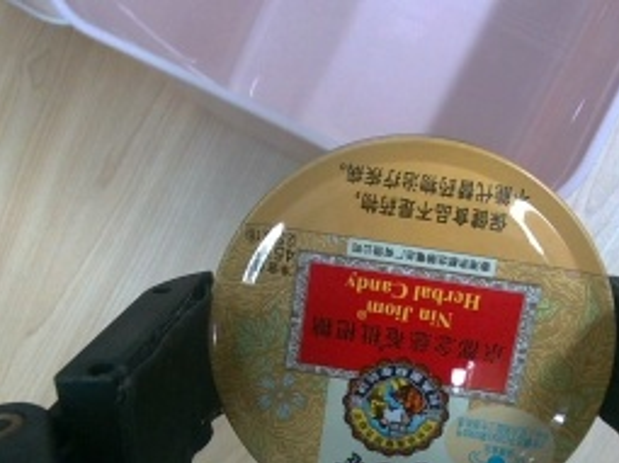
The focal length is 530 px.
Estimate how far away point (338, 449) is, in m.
0.09
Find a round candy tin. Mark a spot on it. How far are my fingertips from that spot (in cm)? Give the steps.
Where the fingertips would meet: pixel (401, 326), depth: about 11.4 cm
Round candy tin: pixel (411, 347), depth: about 8.7 cm
Forward = object depth - fingertip depth = 8.7 - 11.4 = -2.7 cm
Right of the fingertips: about -0.1 cm
Down from the fingertips: about 0.2 cm
Straight-line distance = sqrt(forward^2 + right^2 + down^2) = sqrt((-2.7)^2 + (-0.1)^2 + 0.2^2) = 2.7 cm
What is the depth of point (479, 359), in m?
0.09
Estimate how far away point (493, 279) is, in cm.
8.5
